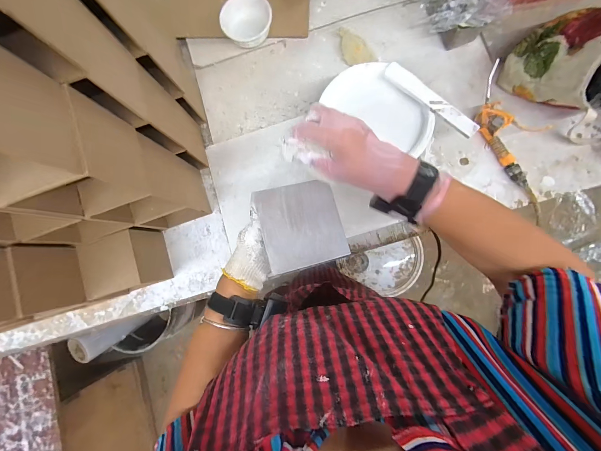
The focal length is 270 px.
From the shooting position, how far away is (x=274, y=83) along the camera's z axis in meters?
0.634

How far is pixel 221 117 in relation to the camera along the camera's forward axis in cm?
63.8

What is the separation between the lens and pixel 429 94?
50.4 centimetres

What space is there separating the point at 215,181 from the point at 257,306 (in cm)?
35.0

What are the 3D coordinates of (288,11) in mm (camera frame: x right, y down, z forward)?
(-30, -522, 648)

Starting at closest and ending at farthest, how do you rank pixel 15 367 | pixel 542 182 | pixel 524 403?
pixel 524 403 → pixel 542 182 → pixel 15 367

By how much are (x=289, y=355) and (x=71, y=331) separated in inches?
25.37

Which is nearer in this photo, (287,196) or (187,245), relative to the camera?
(287,196)

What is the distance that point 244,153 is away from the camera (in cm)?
61.1

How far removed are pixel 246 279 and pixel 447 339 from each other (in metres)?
0.242

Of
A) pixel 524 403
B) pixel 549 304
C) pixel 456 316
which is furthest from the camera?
pixel 456 316

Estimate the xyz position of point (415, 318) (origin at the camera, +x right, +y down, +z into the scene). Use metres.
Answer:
(0.114, 0.093, 0.265)

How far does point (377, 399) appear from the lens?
0.193m

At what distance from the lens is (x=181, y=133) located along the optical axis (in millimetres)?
525

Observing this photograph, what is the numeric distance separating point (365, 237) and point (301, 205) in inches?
10.82

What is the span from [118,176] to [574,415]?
52.9 centimetres

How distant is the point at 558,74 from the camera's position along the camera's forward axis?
49.1 cm

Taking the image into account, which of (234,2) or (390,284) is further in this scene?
(390,284)

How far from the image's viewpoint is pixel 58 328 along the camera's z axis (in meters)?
0.611

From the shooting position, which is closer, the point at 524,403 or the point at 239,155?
the point at 524,403

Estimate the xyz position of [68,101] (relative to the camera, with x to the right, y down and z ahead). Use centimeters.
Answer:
(-25.0, -13.3, 28.6)

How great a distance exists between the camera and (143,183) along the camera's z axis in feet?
1.418

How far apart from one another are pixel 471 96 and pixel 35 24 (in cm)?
72.8
